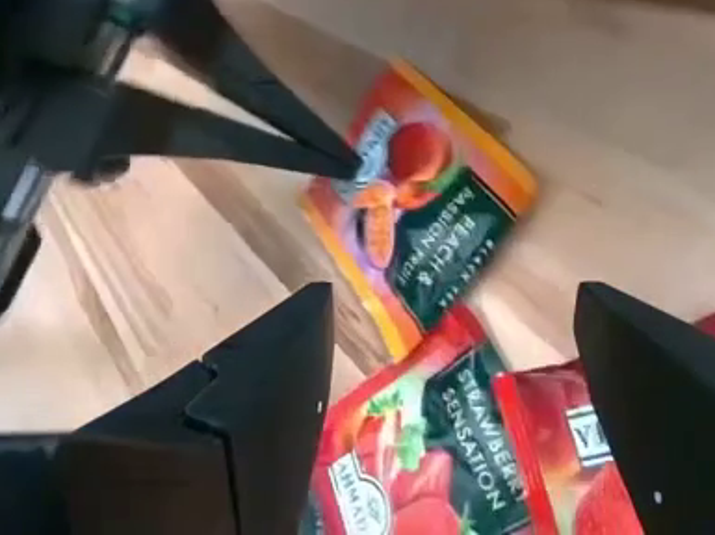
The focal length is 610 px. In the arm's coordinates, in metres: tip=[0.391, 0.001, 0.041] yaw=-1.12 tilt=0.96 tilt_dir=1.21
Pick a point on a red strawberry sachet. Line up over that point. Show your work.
Red strawberry sachet: at (416, 476)
Where the gripper would land: (594, 320)
Gap right in the picture: about -0.048 m
Gap up in the picture: about -0.038 m
Picture right, in the arm's axes = (cos(yaw), sin(yaw)) = (cos(-1.12), sin(-1.12)) = (0.436, -0.900)
Picture up, in the arm's axes = (-sin(yaw), cos(yaw)) = (0.900, 0.436)
Move = gap right * picture right + gap up * picture up = -0.048 * (0.436, -0.900) + (-0.038) * (0.900, 0.436) = (-0.055, 0.027) m
Target = tip + move = (0.391, 0.001) + (-0.055, 0.027) = (0.336, 0.028) m
Length of the move = sqrt((-0.055)^2 + 0.027^2) = 0.061 m
Already lined up (within 0.02 m)? 0.061 >= 0.02, so no
